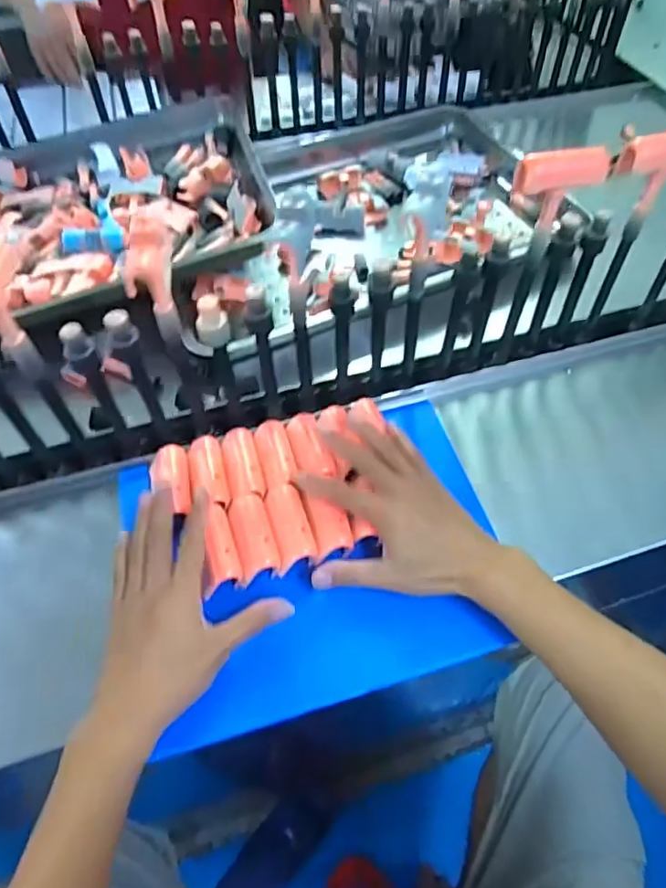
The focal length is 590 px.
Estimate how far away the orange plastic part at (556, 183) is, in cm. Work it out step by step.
Edges: (537, 226), (610, 156)
Actual size: about 8.9 cm
Size in pixels = sqrt((610 - 537)^2 + (226 - 156)^2) = 101 px
Depth = focal length * actual size / size in pixels = 590 * 8.9 / 101 = 52.0 cm
